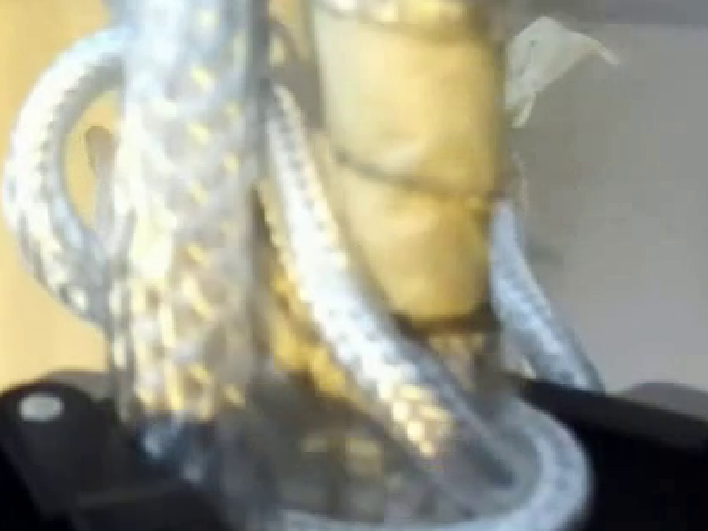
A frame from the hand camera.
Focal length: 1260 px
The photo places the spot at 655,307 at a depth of 15.3 inches.
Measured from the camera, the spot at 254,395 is 5.1 inches away.
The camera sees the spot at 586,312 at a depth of 15.4 inches.
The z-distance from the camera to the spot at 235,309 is 5.1 inches.
